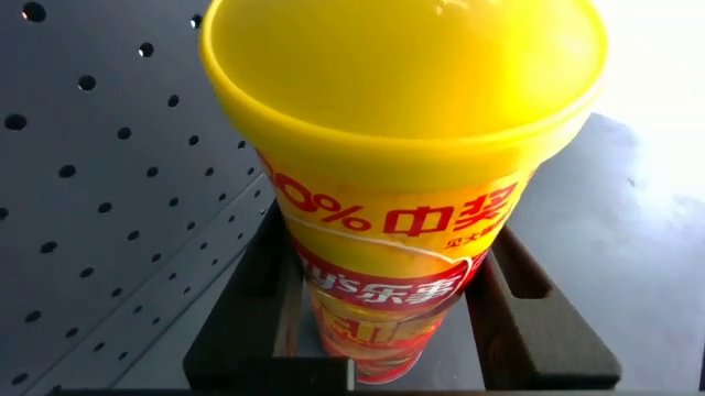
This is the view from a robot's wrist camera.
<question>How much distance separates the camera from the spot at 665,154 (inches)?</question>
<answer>Around 12.4in.</answer>
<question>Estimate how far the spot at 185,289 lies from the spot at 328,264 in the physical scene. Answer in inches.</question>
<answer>Around 8.4in.</answer>
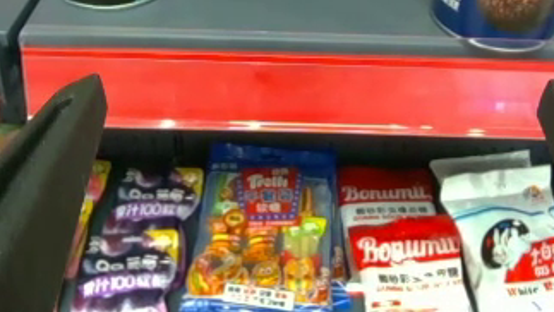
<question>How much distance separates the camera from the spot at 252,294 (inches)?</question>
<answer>Around 23.7in.</answer>
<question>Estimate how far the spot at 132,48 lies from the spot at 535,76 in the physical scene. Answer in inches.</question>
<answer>Around 7.8in.</answer>
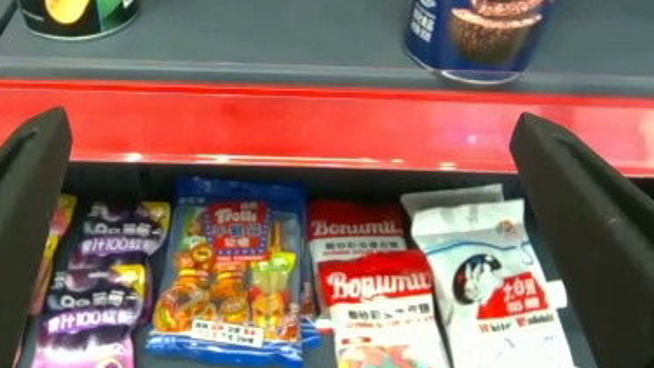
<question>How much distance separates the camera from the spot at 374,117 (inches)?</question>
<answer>Around 11.1in.</answer>
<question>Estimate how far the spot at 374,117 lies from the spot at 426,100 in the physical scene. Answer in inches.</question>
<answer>Around 1.0in.</answer>
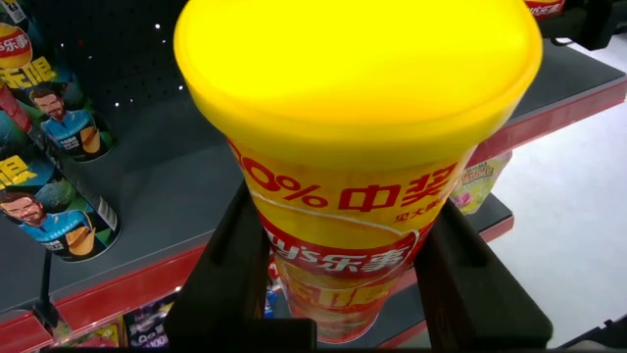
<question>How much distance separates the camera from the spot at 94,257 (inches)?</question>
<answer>Around 13.0in.</answer>
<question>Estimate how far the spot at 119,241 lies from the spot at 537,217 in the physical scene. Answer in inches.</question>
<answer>Around 67.8in.</answer>
